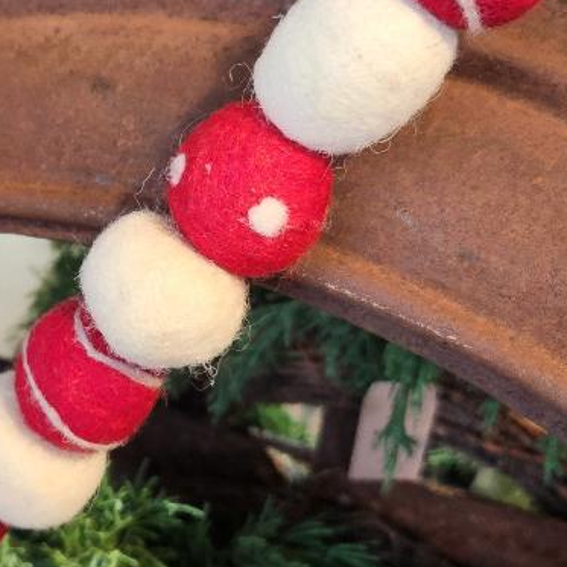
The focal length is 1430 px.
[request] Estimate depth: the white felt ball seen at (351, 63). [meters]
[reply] 0.180 metres
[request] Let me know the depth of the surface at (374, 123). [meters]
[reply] 0.182 metres
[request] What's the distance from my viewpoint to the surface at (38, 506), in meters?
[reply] 0.224 metres
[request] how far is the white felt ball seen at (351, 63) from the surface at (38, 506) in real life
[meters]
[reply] 0.087 metres
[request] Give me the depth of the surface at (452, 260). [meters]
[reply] 0.190 metres
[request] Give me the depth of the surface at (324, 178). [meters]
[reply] 0.192 metres
